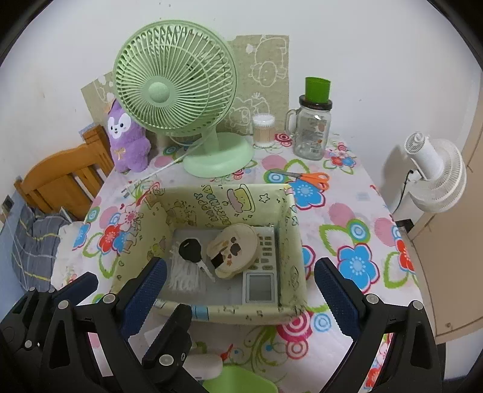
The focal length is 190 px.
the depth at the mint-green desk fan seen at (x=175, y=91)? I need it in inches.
about 8.4 inches
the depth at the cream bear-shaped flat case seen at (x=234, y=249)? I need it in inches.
about 9.7 inches
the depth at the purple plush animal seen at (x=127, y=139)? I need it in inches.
about 15.3 inches
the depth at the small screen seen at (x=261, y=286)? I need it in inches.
about 8.5 inches
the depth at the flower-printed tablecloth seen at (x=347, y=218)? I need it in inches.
about 11.7 inches
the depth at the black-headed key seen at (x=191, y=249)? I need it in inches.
about 9.5 inches
